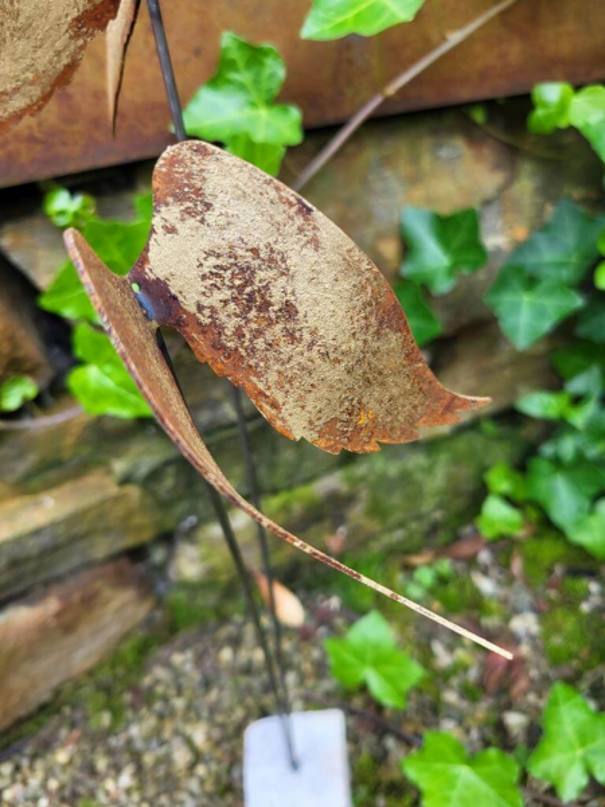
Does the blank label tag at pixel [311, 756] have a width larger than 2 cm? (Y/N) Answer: Y
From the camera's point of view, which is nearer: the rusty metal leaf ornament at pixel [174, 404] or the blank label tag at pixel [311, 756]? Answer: rusty metal leaf ornament
